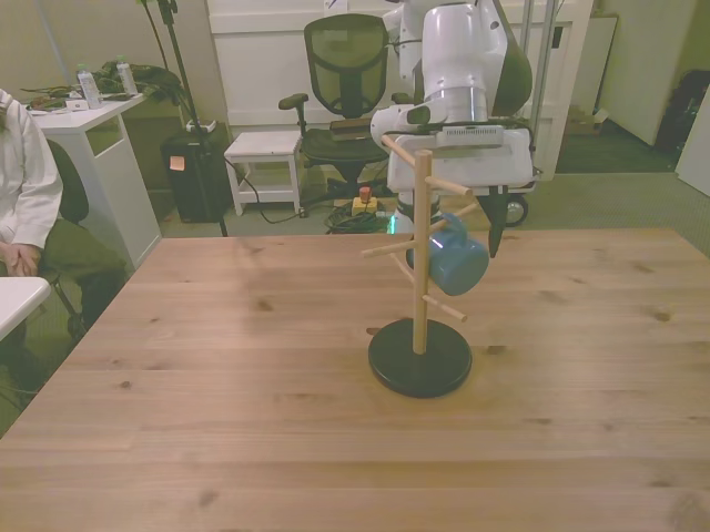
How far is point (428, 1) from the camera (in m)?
0.752
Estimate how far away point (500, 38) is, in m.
0.688
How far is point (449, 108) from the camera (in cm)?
57.4
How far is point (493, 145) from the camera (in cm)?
60.1
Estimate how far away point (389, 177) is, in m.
0.598
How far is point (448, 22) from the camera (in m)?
0.574
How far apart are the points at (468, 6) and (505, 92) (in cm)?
13.6
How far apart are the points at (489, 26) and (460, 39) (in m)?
0.182
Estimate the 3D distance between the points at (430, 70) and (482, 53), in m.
0.069
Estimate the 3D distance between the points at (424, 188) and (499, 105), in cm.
20.1
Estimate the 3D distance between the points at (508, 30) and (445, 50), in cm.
19.2
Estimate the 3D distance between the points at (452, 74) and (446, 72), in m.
0.009
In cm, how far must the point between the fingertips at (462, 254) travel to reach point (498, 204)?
8.5
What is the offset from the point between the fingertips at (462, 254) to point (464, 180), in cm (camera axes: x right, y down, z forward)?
-0.1, -10.2, -1.8
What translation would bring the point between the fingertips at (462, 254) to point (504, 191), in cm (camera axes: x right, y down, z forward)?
5.6, -8.8, -1.0
